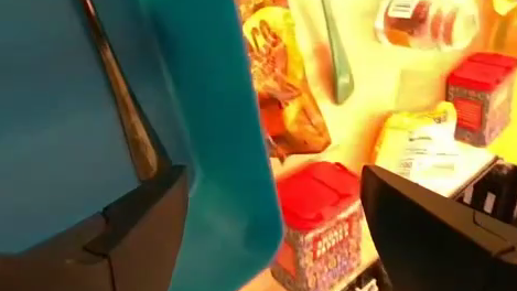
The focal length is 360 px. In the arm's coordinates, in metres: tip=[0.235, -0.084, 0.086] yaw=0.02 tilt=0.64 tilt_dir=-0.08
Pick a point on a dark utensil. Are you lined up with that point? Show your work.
Dark utensil: at (114, 79)
Where the gripper would land, going straight down: (159, 98)
Offset right in the picture ≈ -0.019 m
Offset up in the picture ≈ 0.012 m
Picture right, in the arm's axes = (cos(yaw), sin(yaw)) = (cos(0.02), sin(0.02)) = (1.000, 0.020)
Picture up, in the arm's axes = (-sin(yaw), cos(yaw)) = (-0.020, 1.000)
Move = offset right × picture right + offset up × picture up = -0.019 × (1.000, 0.020) + 0.012 × (-0.020, 1.000) = (-0.019, 0.012) m
Goal = tip + move = (0.235, -0.084) + (-0.019, 0.012) = (0.216, -0.072) m
Distance to move = √((-0.019)² + 0.012²) = 0.022 m
Lined up (within 0.02 m)? 0.022 ≥ 0.02, so no
